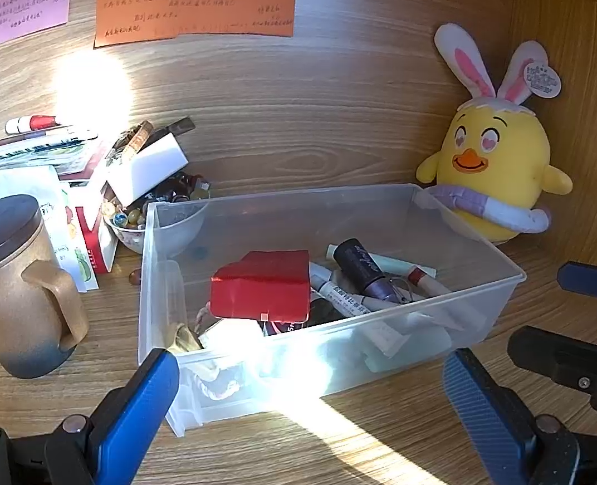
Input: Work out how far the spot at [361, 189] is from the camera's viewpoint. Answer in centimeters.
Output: 31.4 cm
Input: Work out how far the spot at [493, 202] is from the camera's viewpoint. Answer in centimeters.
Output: 31.0 cm
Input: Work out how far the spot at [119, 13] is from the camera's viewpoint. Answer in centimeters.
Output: 24.9 cm
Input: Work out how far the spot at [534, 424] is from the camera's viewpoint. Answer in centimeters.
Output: 5.7 cm
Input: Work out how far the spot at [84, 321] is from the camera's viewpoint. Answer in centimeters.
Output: 18.1 cm
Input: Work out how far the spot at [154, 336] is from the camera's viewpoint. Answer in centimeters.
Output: 15.6 cm
